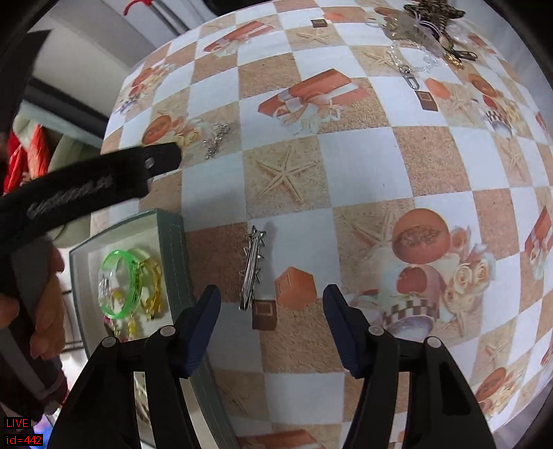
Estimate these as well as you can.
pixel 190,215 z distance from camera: 18.5 centimetres.
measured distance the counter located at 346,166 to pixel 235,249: 10.9 centimetres.
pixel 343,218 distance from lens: 14.9 centimetres.
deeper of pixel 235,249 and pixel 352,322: Pixel 235,249.
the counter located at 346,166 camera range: 15.1 centimetres.
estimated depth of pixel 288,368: 14.8 centimetres.
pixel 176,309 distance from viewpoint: 14.6 centimetres.
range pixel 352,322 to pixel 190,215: 16.0 centimetres.
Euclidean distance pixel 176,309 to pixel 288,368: 10.1 centimetres.
